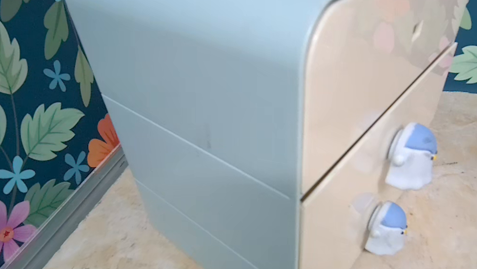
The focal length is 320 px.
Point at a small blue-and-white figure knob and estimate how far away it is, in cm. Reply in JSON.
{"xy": [387, 226], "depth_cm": 19.4}
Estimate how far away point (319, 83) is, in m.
0.09
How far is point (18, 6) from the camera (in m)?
0.28
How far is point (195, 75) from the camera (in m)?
0.11
